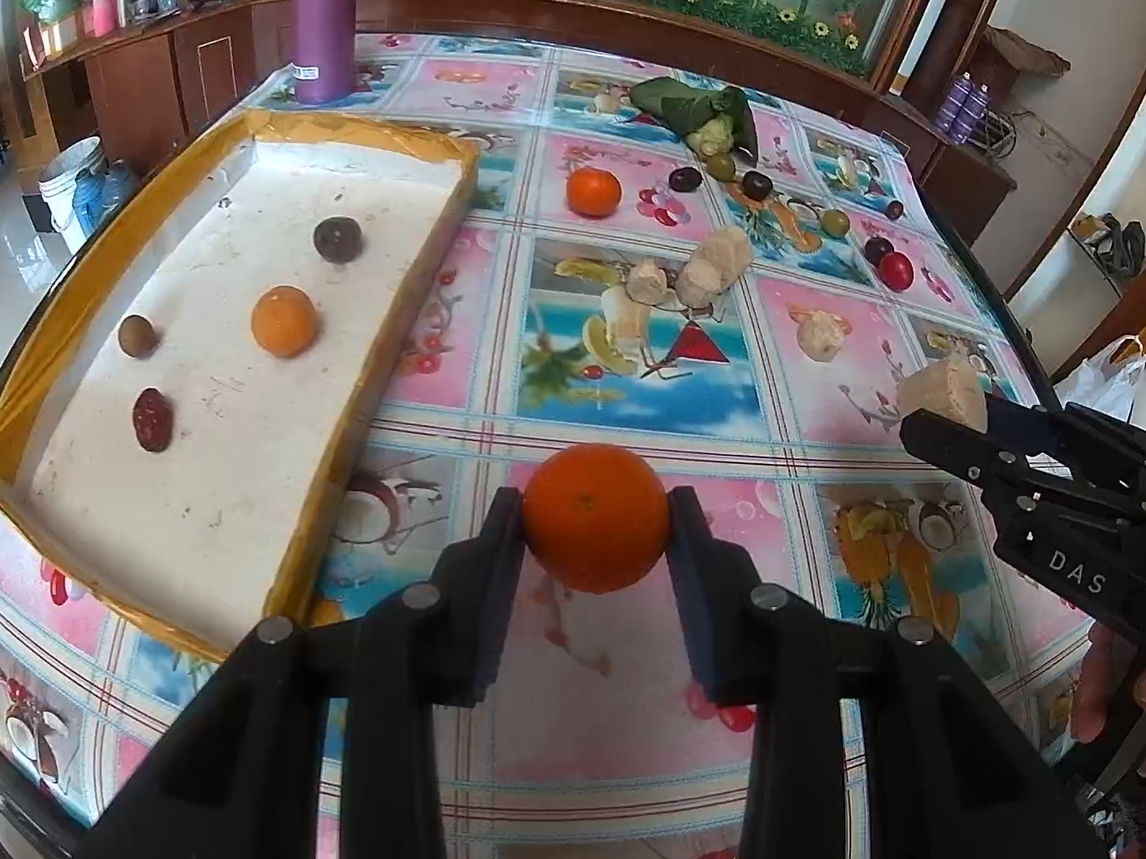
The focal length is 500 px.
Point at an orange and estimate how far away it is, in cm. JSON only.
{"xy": [592, 503], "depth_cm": 10.1}
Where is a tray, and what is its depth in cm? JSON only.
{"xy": [204, 536], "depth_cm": 14.4}
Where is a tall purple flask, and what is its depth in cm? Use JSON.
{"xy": [313, 30], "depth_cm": 31.3}
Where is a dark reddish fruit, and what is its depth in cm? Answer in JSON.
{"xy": [895, 272], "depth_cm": 34.5}
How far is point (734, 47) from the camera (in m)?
1.049
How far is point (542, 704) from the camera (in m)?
0.142
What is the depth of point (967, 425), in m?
0.148
